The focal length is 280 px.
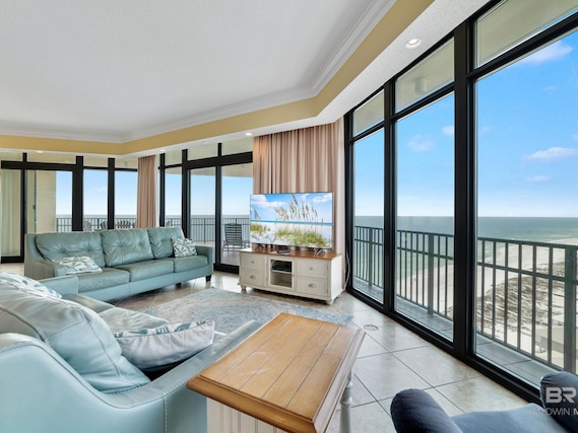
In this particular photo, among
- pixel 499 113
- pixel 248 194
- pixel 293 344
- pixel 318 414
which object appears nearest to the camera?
pixel 318 414

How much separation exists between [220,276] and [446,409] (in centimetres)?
399

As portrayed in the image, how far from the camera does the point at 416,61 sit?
8.35ft

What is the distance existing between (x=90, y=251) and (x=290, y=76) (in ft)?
11.1

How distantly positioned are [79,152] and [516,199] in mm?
7114

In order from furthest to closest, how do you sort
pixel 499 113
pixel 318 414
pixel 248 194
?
pixel 248 194 → pixel 499 113 → pixel 318 414

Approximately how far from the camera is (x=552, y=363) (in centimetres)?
192

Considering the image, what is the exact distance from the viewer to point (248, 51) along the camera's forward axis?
9.17 ft

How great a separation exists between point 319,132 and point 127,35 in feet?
8.19

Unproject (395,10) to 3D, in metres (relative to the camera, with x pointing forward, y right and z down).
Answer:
(2.03, 0.79, -1.52)

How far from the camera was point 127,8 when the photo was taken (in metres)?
2.21

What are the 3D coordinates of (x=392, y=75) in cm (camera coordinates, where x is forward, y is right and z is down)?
(266, 100, -136)

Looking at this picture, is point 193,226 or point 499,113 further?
point 193,226

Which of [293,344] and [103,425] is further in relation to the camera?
[293,344]

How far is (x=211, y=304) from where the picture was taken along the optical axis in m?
3.39

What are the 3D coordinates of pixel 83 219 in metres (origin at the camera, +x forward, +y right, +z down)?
(6.29, -4.64, 0.07)

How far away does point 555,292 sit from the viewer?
190cm

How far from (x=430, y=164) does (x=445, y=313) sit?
1.61m

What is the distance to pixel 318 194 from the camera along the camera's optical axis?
3.73 m

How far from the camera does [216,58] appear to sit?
2.93 meters

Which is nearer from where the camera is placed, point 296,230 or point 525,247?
point 525,247

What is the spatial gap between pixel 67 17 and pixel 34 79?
162 cm

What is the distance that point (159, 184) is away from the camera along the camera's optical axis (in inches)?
244
